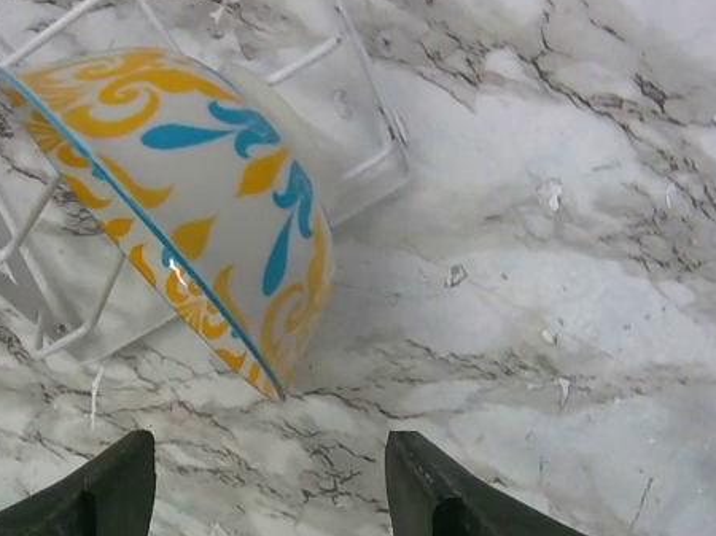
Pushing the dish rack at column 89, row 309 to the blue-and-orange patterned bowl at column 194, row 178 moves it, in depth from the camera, closer
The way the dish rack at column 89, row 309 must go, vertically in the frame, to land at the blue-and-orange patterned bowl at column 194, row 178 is up.
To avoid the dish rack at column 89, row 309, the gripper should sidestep right.
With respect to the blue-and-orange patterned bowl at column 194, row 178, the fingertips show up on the right side of the frame.
